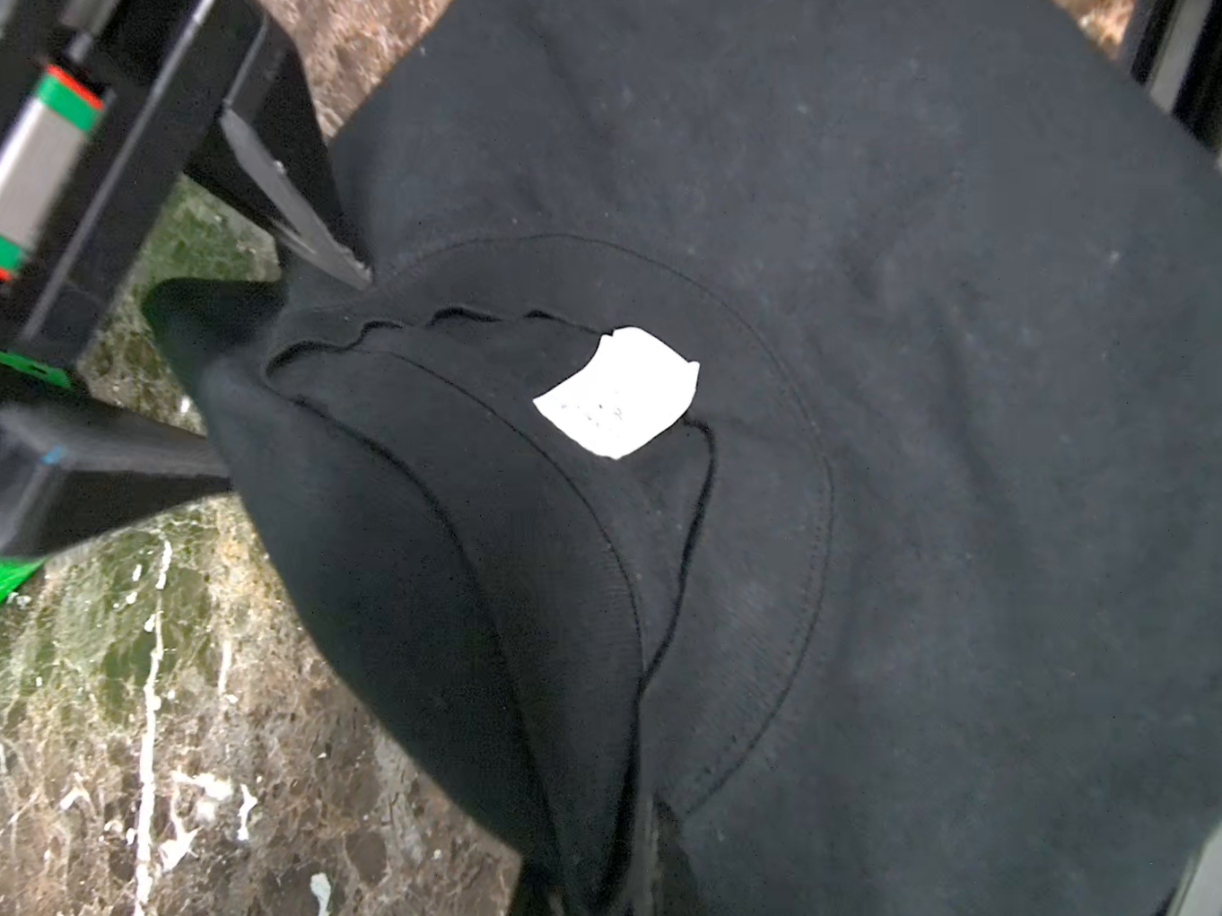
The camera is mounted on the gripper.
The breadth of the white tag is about 3.4 cm.
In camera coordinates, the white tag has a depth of 15.8 cm.
